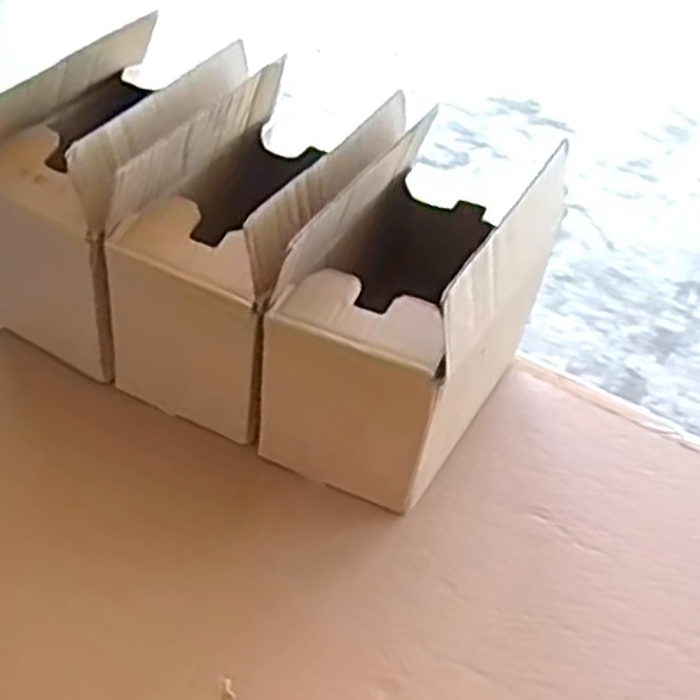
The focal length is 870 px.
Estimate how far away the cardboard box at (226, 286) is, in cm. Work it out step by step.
Opposite edges: (282, 60), (121, 389)
True size ≈ 29.8 cm
Apparent size = √((282 - 121)² + (389 - 60)²) = 366 px
Depth = focal length · true size / apparent size = 870 · 29.8 / 366 = 70.8 cm
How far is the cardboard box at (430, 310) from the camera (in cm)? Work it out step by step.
Opposite edges: (436, 106), (294, 473)
True size ≈ 30.8 cm
Apparent size = √((436 - 294)² + (473 - 106)²) = 394 px
Depth = focal length · true size / apparent size = 870 · 30.8 / 394 = 68.0 cm
